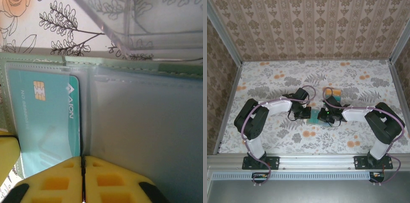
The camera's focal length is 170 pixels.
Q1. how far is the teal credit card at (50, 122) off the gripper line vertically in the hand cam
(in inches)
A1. up by 0.8 inches

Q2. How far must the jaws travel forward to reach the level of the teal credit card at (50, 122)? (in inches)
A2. 0.5 inches

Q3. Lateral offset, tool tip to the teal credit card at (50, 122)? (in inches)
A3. left by 0.7 inches

